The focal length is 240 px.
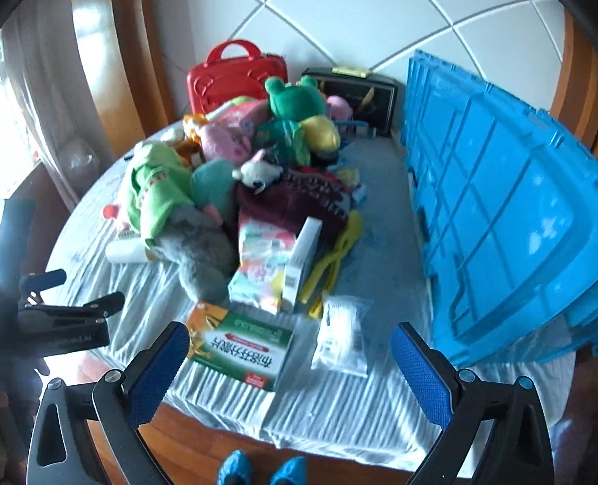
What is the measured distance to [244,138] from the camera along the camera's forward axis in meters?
0.40

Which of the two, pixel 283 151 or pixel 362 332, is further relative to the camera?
pixel 283 151

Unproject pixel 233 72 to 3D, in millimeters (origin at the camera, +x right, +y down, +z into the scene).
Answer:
(-169, -459, 527)

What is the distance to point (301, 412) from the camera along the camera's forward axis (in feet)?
0.78

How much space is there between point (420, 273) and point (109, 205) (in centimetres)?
58.6

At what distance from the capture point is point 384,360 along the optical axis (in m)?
0.28

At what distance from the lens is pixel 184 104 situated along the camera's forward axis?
824 millimetres

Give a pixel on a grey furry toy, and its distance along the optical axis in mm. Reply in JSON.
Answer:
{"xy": [200, 252], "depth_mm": 315}

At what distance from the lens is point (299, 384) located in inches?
10.26

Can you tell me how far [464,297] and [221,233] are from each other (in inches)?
12.20

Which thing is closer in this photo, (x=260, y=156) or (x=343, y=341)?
(x=343, y=341)

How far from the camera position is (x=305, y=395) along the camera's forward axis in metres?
0.25

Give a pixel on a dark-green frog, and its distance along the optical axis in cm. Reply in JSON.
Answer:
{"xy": [295, 102], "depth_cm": 41.1}

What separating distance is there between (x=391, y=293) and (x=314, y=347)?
0.452ft

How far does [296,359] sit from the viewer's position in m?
0.28

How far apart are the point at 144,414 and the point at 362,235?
390mm

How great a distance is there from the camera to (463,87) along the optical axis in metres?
0.17

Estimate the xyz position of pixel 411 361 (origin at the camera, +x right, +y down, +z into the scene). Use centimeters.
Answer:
(4.9, 5.1, 8.9)

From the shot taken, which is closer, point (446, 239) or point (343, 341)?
point (446, 239)

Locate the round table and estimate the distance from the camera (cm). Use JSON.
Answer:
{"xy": [354, 410], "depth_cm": 23.8}

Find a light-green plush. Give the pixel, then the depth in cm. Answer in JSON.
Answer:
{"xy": [153, 192], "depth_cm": 29.5}
